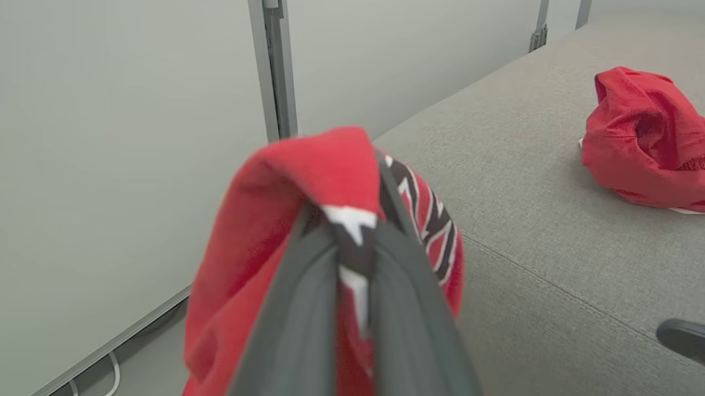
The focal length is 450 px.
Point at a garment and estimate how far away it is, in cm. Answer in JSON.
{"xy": [649, 144], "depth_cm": 42.7}
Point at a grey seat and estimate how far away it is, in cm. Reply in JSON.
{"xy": [592, 264], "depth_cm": 41.2}
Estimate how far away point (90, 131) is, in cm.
56.4
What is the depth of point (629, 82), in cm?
43.5
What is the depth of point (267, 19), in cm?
73.1
